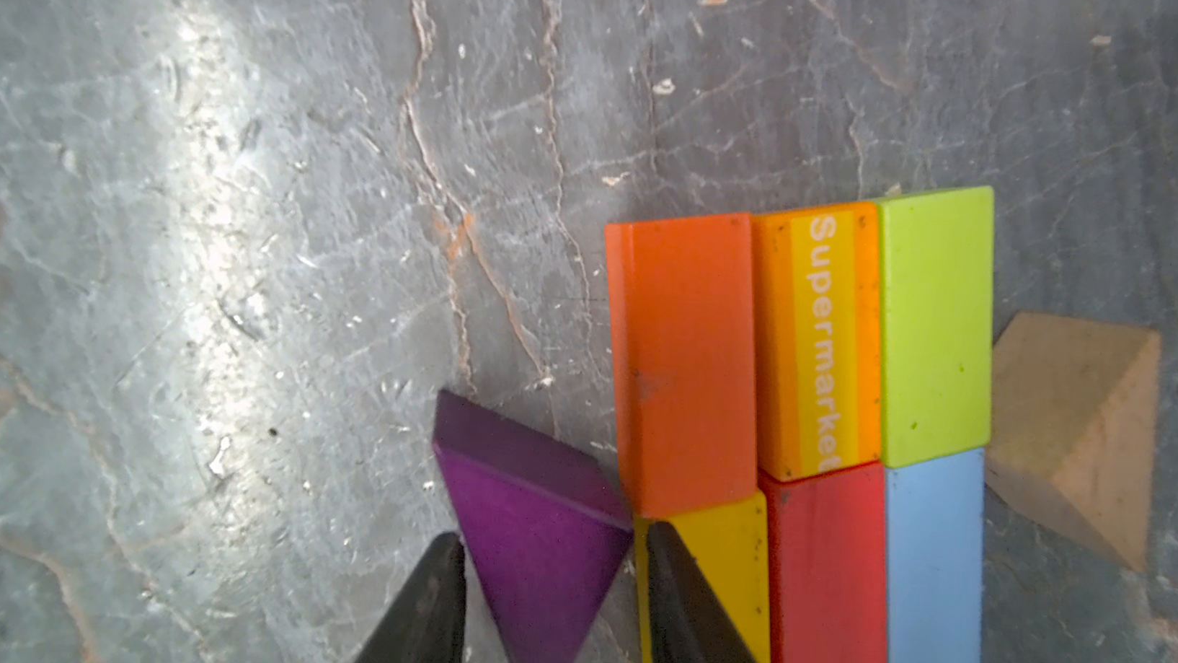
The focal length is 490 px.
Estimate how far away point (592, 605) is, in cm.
8.9
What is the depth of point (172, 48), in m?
0.091
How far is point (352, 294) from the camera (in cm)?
10.2
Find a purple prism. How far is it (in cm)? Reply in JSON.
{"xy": [528, 553], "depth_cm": 8.6}
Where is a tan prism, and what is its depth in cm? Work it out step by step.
Position in the image: (1069, 434)
Opposite edges: (1064, 537), (1080, 318)
Size in the image = sqrt((1080 - 1064)^2 + (537 - 318)^2) = 220 px
Real size: about 5.2 cm
Depth = focal length * real size / size in the image = 490 * 5.2 / 220 = 11.6 cm
